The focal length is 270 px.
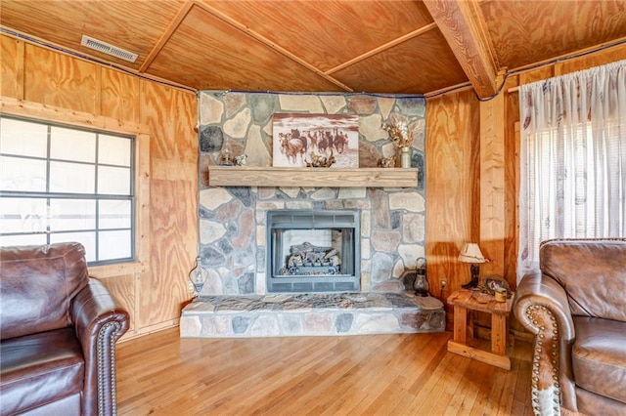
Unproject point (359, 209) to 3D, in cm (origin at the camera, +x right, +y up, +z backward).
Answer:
(50, -2, -288)

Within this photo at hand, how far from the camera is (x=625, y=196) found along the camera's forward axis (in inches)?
73.4

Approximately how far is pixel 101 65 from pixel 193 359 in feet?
8.31

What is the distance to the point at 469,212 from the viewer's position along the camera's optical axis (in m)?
2.65

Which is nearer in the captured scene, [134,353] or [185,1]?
[185,1]

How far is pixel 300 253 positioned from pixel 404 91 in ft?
6.81

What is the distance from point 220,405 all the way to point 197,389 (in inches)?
9.5

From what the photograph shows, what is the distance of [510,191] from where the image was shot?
2.42 meters

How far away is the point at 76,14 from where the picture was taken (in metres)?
1.75

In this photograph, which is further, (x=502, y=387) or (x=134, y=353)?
(x=134, y=353)

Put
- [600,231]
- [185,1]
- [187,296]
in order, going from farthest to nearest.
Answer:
1. [187,296]
2. [600,231]
3. [185,1]

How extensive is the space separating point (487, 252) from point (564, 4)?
185cm

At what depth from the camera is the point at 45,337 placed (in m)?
1.44

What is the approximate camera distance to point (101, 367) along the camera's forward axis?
1309 mm

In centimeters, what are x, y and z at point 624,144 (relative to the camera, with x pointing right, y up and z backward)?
(219, 45, -188)

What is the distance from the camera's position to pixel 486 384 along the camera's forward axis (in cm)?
175

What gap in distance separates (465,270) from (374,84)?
2.07 meters

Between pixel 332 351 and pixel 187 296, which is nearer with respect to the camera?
pixel 332 351

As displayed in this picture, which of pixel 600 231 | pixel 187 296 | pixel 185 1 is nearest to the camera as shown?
pixel 185 1

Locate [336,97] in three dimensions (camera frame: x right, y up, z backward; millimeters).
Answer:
(259, 1201, -2887)

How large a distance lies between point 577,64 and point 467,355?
2.46m

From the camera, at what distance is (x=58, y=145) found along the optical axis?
2098mm

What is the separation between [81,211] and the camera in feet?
7.29
